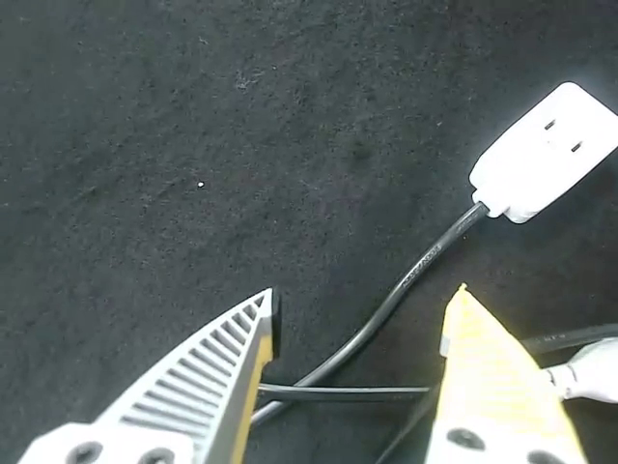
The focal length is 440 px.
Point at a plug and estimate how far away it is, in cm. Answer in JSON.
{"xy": [567, 134], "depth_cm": 15.6}
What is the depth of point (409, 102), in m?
0.19
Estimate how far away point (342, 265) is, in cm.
17.0
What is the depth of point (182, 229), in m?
0.18
